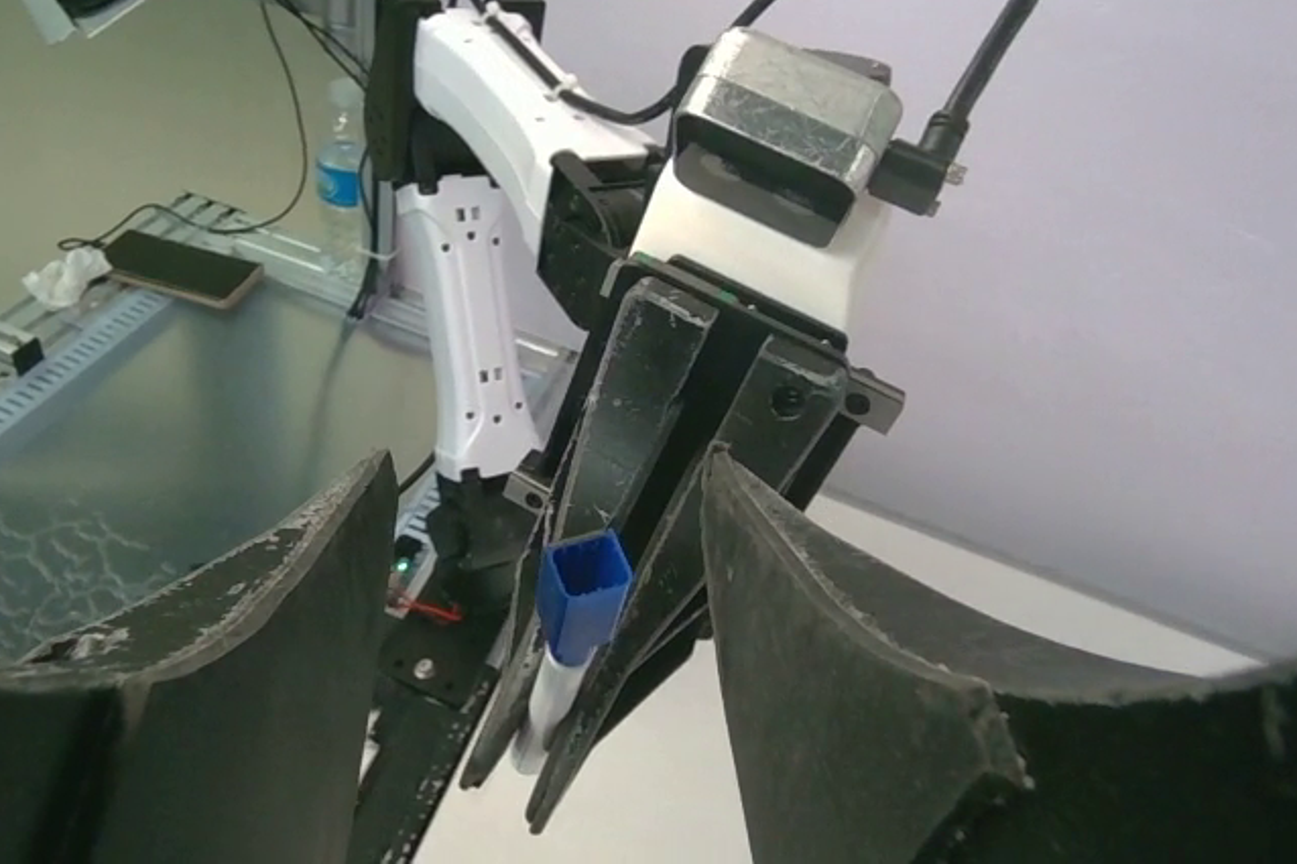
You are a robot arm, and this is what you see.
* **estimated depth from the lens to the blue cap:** 16 centimetres.
